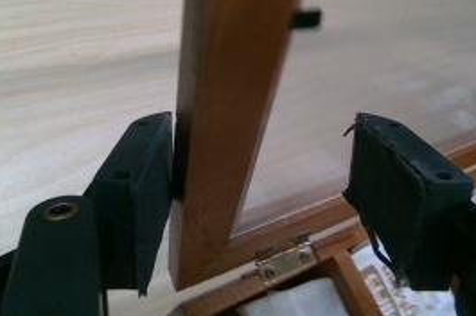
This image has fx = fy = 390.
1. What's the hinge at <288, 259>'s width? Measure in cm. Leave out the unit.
1.1
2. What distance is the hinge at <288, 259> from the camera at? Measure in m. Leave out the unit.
0.146
